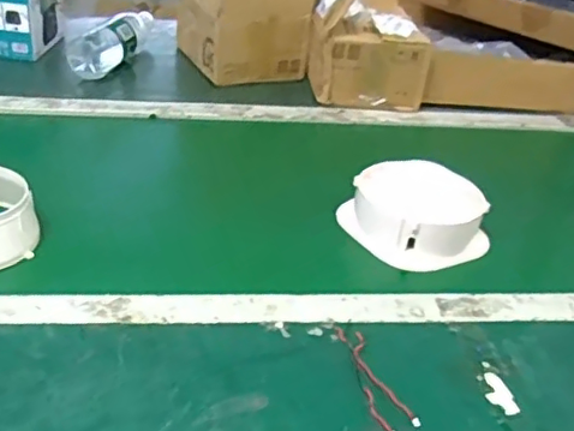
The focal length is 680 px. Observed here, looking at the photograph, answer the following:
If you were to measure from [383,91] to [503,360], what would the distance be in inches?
21.47

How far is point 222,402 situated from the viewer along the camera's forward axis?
0.47m

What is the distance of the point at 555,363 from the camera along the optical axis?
55.7 cm

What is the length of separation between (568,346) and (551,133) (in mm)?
532

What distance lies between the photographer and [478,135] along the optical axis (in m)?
1.02

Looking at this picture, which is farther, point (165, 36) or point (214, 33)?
point (165, 36)

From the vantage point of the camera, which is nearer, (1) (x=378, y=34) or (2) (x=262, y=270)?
(2) (x=262, y=270)

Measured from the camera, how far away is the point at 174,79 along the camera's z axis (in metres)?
1.17

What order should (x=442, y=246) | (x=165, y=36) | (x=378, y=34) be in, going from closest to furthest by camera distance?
(x=442, y=246) → (x=378, y=34) → (x=165, y=36)

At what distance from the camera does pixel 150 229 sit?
2.772 ft

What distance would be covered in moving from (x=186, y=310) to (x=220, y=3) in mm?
574

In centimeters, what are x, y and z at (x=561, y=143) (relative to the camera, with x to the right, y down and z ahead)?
(40.7, -10.7, 103.2)

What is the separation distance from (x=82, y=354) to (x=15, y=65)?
731 mm

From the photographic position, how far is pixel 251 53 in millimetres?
1035

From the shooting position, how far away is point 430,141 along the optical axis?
1011 millimetres

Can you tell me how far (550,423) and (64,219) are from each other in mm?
650

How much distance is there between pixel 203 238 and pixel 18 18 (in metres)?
0.48

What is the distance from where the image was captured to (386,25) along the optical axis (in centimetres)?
101.4

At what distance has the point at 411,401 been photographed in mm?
496

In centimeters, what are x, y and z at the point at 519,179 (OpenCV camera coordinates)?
(34.0, -5.3, 101.6)

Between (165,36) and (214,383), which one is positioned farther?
(165,36)

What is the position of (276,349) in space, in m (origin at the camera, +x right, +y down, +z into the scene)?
(-0.008, 0.105, 0.527)

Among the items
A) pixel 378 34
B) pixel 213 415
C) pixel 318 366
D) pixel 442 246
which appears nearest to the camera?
pixel 213 415
